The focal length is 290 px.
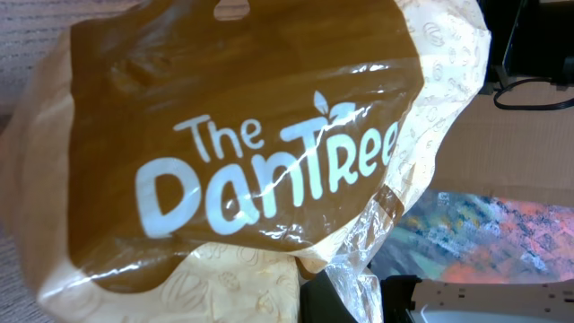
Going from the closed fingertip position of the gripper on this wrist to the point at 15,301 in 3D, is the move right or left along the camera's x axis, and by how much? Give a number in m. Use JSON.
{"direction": "left", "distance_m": 0.169}

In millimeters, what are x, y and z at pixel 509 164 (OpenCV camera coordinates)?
(562, 6, 730)

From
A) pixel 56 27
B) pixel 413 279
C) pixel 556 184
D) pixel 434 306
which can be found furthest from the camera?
pixel 556 184

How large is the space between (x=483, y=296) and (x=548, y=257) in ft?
2.029

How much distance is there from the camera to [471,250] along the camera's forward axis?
0.845m

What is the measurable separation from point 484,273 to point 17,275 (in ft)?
3.298

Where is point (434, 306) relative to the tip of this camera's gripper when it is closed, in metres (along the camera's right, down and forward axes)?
(0.192, 0.154, 0.281)

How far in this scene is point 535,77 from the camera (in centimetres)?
23.5

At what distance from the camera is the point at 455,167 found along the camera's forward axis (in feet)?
2.669

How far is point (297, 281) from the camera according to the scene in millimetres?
70

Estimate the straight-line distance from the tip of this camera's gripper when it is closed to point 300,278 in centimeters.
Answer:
2.4

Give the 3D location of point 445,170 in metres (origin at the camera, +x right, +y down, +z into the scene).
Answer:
(0.454, 0.025, 0.835)

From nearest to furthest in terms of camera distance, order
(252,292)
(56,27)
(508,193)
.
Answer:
(252,292), (56,27), (508,193)

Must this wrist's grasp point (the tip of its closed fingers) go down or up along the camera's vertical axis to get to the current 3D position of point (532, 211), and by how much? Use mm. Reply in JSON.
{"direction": "down", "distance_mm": 99}

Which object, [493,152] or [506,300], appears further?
[493,152]

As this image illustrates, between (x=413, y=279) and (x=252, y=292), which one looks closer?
(x=252, y=292)

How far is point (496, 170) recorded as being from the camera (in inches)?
29.71

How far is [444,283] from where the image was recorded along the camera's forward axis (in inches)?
15.54

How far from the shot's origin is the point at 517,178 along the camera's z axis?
737 millimetres

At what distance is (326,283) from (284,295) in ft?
0.037

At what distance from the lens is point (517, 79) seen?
247 millimetres

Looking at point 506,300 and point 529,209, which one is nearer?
point 506,300

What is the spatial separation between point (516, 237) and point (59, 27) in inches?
40.80

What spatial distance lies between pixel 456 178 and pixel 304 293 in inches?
35.47

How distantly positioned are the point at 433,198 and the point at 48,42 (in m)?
0.963

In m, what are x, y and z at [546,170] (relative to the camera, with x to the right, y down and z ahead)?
(0.617, 0.018, 0.687)

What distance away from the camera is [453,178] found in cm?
83.1
